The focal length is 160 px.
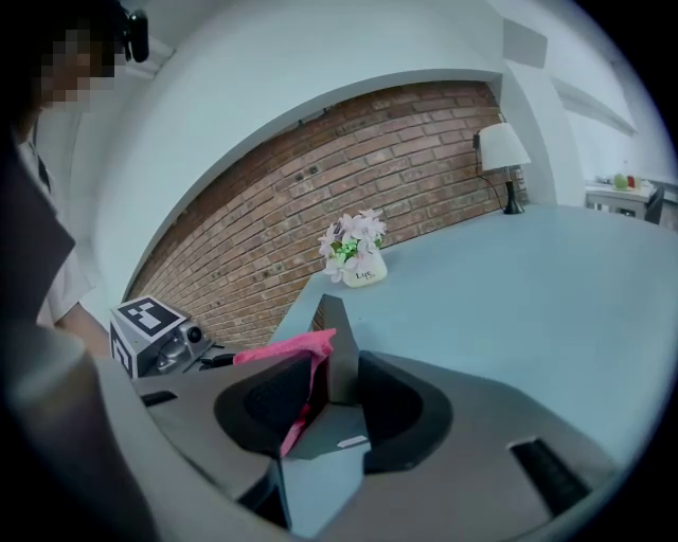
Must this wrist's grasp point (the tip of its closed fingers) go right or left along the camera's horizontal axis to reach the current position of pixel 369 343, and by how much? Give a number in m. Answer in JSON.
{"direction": "right", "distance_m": 0.056}

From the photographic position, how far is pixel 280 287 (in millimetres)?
823

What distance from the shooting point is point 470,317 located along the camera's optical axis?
0.631 ft

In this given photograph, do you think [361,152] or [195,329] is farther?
[361,152]

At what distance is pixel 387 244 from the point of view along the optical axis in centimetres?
68.3

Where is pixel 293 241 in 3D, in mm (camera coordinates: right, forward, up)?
(-209, 730, 131)

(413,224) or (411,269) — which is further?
(413,224)

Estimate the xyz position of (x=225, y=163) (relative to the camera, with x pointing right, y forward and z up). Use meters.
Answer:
(-0.511, 0.552, 0.480)

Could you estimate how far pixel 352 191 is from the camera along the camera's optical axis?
0.63 m

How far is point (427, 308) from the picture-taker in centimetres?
25.5

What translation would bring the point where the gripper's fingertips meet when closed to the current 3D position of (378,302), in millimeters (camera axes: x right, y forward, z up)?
(94, 231, -18)

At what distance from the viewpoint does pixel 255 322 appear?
939 millimetres

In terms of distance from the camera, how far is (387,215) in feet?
2.11

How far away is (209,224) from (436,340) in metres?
1.10

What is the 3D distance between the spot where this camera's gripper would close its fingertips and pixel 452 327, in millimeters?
196

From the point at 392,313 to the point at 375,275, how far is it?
15.0 cm

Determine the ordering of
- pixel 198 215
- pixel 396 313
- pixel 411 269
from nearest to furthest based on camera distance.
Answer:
pixel 396 313
pixel 411 269
pixel 198 215

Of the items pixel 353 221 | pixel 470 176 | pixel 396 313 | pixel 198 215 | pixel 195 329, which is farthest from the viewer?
pixel 198 215

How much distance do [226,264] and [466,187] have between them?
129.3 cm

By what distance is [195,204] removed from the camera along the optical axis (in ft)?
2.34

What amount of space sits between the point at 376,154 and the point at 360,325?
2.139 ft

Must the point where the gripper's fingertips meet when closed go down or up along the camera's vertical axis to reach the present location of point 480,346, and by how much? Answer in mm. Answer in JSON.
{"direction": "down", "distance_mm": 42}

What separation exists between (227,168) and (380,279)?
0.89 m

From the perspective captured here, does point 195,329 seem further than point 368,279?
No

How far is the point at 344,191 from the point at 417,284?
0.49 meters

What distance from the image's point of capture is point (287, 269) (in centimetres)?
78.1

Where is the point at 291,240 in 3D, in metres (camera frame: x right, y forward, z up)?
(-0.220, 0.730, 0.136)
